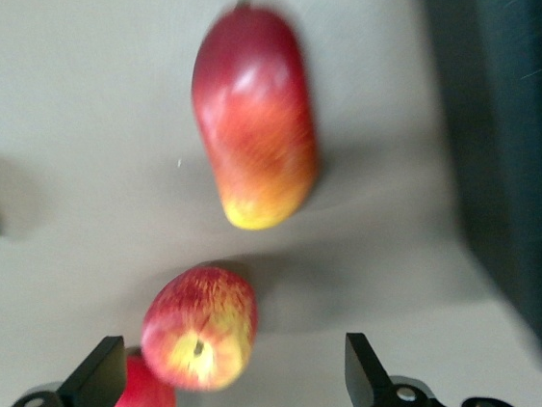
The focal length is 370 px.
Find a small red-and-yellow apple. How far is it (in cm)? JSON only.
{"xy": [200, 328], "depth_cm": 21.4}
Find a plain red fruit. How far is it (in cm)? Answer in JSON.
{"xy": [147, 405], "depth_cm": 25.6}
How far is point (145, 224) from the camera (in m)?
0.262
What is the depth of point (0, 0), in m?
0.223
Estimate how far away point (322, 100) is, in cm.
22.7
